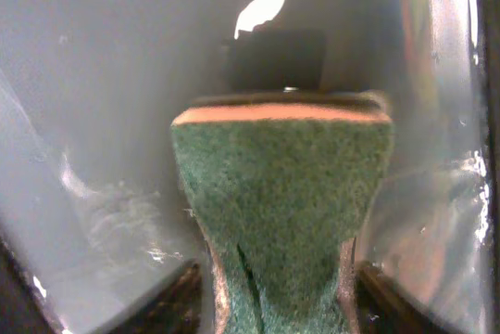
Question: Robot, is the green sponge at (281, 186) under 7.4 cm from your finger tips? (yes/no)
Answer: Yes

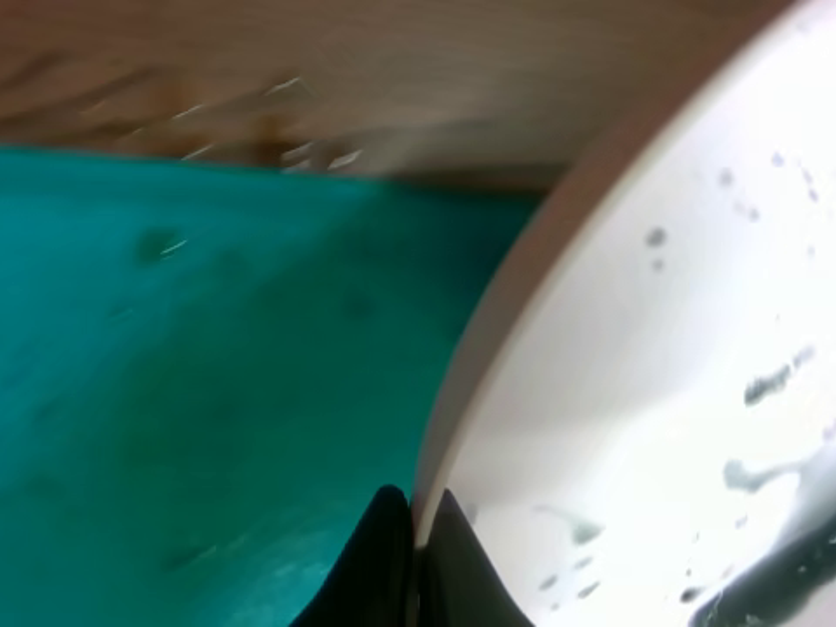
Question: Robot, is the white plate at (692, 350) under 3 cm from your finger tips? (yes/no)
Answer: No

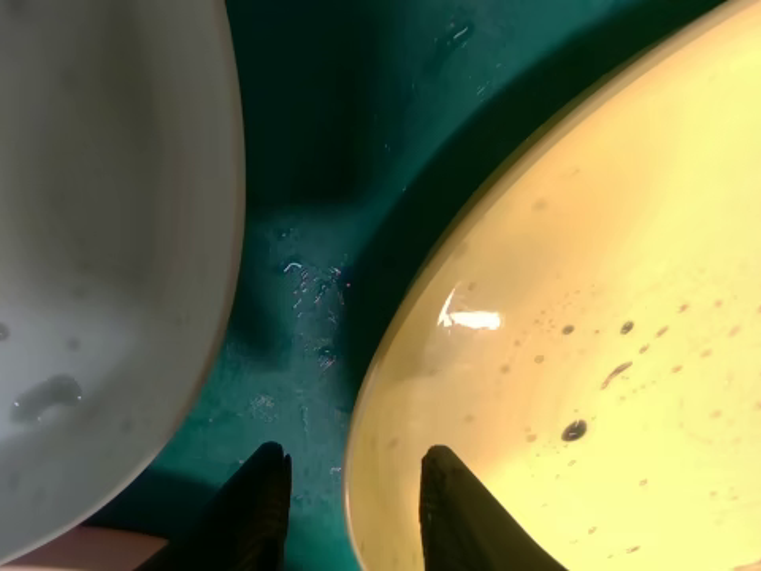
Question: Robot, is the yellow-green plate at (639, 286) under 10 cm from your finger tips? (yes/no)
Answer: Yes

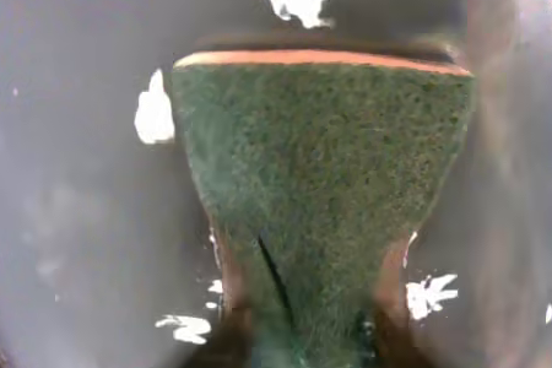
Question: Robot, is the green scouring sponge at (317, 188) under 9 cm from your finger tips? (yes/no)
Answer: Yes

